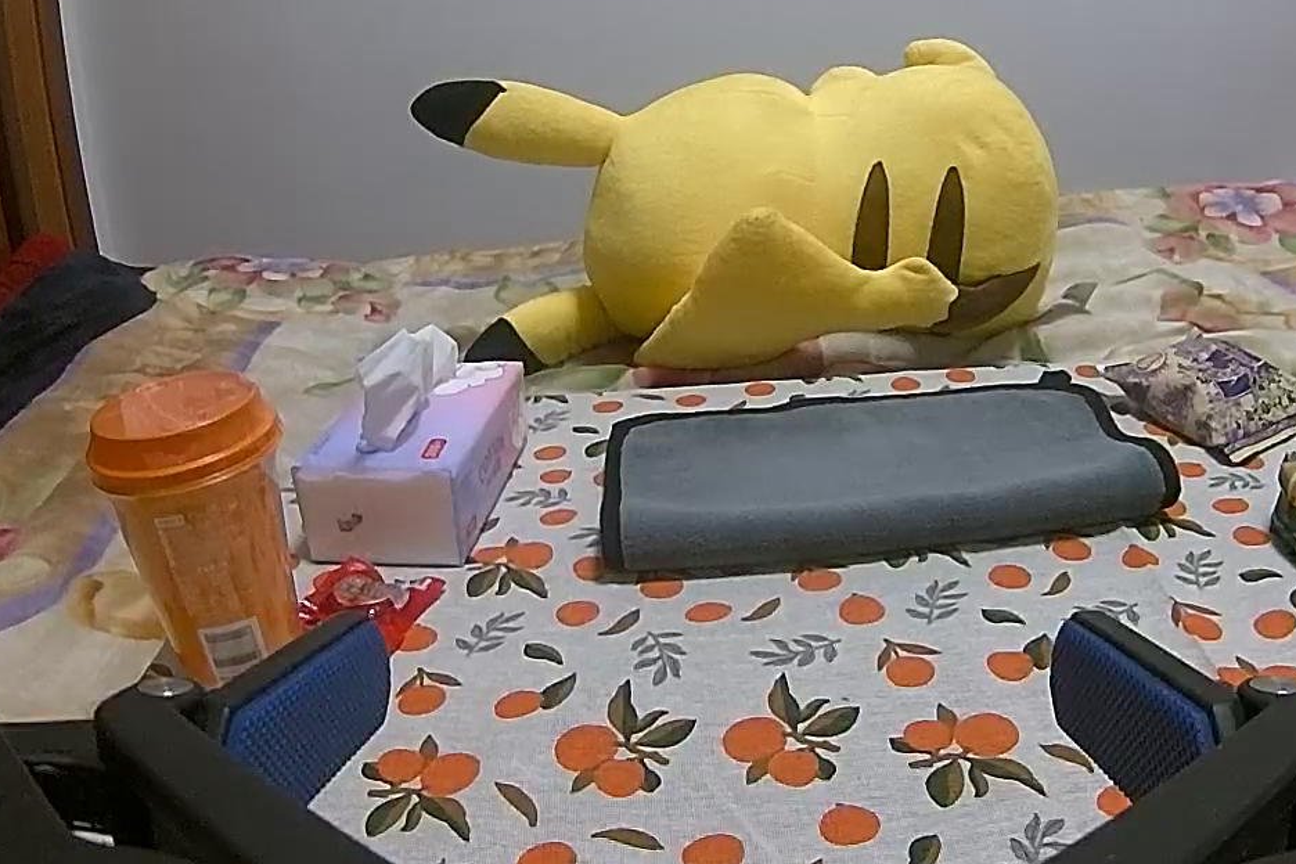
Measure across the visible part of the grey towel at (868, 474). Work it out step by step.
Physical size ≈ 30.0 cm
Endpoints: (602, 503), (1155, 443)
Size in pixels = √((1155 - 602)² + (503 - 443)²) = 556 px
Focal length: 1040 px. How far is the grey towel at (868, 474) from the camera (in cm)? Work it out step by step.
Depth = focal length · physical size / size in pixels = 1040 · 30.0 / 556 = 56.1 cm
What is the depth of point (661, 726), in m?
0.397
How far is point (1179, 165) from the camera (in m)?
1.913
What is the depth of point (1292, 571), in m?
0.457
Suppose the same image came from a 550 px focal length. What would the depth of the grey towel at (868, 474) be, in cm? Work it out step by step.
Depth = focal length · physical size / size in pixels = 550 · 30.0 / 556 = 29.7 cm
